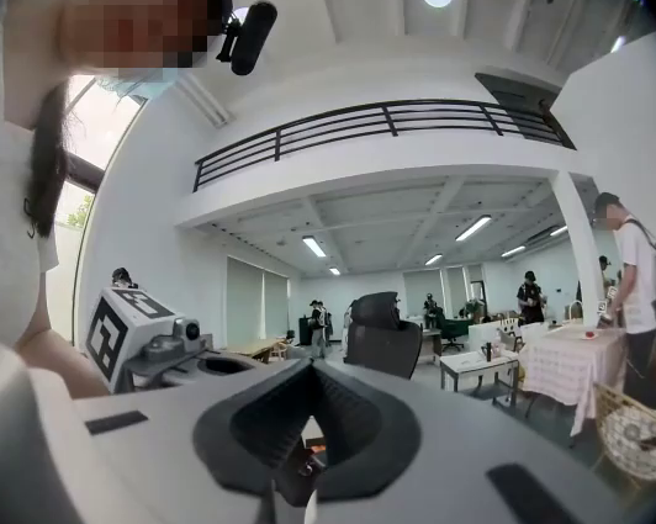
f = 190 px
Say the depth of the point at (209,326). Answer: About 2.66 m
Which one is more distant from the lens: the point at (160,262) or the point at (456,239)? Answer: The point at (456,239)
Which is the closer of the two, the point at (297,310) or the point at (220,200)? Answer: The point at (220,200)
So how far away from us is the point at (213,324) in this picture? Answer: About 2.77 m
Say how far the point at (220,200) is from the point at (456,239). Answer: About 4.27 m
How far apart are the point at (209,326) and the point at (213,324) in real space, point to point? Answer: About 0.11 m
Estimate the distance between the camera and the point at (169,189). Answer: About 2.11 m
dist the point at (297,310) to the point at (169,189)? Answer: About 4.13 m
